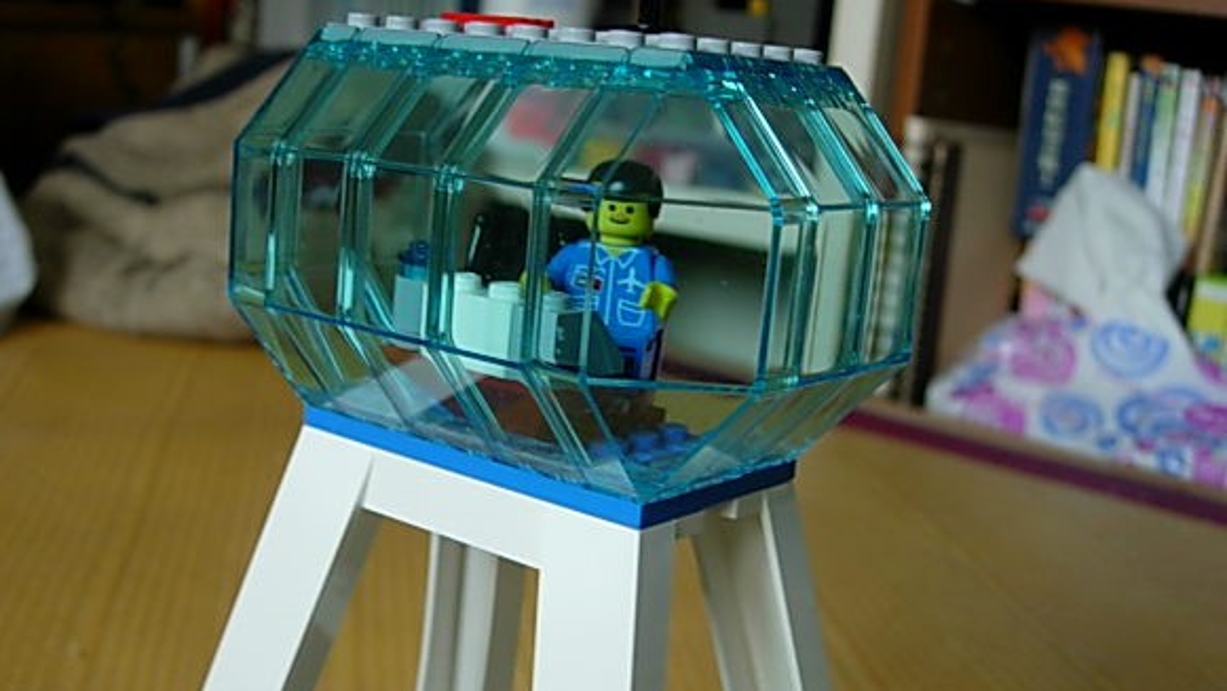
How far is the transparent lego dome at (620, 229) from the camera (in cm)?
21.4
